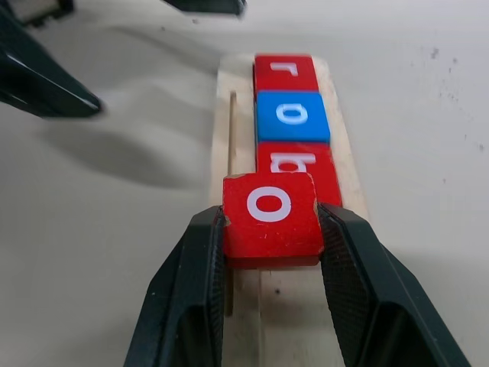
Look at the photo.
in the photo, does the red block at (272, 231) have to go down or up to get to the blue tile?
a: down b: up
b
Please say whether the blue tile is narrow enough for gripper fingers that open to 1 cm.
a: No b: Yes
a
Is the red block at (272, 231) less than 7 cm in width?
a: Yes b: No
a
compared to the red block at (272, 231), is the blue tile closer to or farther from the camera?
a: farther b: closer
a
